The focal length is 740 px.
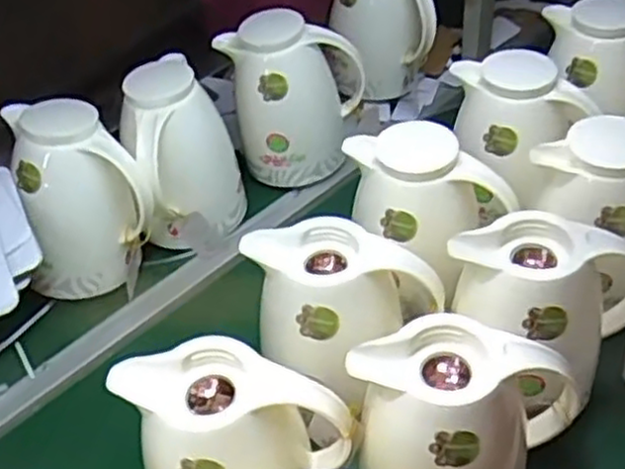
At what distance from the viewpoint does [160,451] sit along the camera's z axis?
582 millimetres

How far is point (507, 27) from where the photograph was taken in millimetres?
1536

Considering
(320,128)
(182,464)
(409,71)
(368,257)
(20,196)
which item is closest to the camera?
(182,464)

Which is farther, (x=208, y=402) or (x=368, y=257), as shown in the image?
(x=368, y=257)

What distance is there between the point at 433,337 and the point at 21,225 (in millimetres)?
473

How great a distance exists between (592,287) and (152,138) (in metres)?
0.507

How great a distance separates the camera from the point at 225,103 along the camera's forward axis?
1326 millimetres

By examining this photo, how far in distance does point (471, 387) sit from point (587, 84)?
0.568 metres

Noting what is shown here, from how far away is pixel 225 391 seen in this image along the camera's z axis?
2.042 ft

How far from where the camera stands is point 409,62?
4.021ft

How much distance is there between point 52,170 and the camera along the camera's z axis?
0.835m

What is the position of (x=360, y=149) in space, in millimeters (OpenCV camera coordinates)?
(51, -90, 793)

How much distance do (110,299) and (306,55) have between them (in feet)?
1.350

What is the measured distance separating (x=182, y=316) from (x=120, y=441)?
6.76 inches

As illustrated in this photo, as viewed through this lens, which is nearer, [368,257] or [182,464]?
[182,464]

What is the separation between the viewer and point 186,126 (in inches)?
36.09

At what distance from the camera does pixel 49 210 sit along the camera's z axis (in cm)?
85.5

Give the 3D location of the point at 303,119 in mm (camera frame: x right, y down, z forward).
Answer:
(-13, -158, 1020)

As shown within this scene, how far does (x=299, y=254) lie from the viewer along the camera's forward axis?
71.2cm

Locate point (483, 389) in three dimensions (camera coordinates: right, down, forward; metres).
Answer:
(0.129, 0.117, 0.564)

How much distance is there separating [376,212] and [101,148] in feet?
1.039

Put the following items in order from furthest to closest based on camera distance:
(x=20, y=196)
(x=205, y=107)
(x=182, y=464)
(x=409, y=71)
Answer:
(x=409, y=71)
(x=205, y=107)
(x=20, y=196)
(x=182, y=464)

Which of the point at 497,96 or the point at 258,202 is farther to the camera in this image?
the point at 258,202
